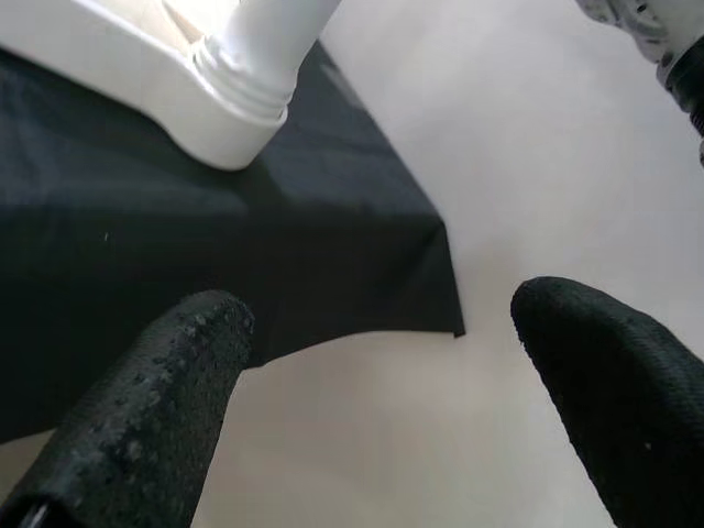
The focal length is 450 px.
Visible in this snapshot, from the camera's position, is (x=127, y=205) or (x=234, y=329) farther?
(x=127, y=205)

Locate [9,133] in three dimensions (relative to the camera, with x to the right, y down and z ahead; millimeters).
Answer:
(-130, -49, 168)

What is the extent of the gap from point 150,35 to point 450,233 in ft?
0.999

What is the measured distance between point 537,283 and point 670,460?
0.042 meters

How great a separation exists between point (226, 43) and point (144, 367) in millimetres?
187

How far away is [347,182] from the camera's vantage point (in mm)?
337

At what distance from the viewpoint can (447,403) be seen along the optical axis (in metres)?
0.443

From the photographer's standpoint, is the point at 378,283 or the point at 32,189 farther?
the point at 378,283

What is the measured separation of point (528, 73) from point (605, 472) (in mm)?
381

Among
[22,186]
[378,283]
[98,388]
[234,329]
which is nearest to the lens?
[98,388]

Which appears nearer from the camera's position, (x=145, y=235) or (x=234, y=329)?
(x=234, y=329)

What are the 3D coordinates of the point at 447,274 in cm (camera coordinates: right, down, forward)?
(8.4, 1.1, 41.4)

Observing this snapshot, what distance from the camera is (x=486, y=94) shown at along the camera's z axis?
0.404 m

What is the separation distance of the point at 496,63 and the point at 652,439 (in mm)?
399

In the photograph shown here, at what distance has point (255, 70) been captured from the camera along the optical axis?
0.211m

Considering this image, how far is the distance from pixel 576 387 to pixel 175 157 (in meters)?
0.205

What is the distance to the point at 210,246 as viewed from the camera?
22.5cm

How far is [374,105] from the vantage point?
47.0 cm

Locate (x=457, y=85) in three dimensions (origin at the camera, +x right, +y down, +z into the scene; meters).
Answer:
(0.095, -0.167, 0.421)

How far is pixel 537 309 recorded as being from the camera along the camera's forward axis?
0.092 m

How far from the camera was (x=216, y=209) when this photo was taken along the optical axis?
0.727ft

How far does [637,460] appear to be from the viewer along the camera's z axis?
66mm

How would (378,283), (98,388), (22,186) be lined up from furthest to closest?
(378,283) → (22,186) → (98,388)
